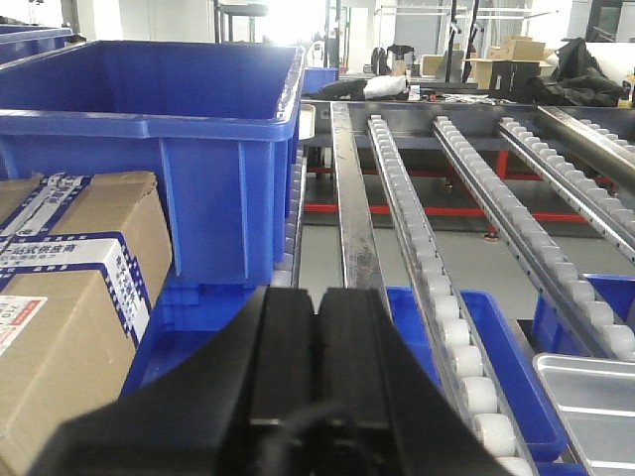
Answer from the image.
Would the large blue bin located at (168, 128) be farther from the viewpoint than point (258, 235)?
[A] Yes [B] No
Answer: B
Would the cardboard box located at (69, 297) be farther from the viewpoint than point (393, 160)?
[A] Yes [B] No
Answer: B
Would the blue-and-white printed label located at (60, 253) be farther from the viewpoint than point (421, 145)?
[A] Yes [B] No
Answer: B
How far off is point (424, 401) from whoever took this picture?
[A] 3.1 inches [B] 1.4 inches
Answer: A
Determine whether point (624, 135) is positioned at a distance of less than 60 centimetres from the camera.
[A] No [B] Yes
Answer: A
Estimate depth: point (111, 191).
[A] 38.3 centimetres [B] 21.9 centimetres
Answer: A
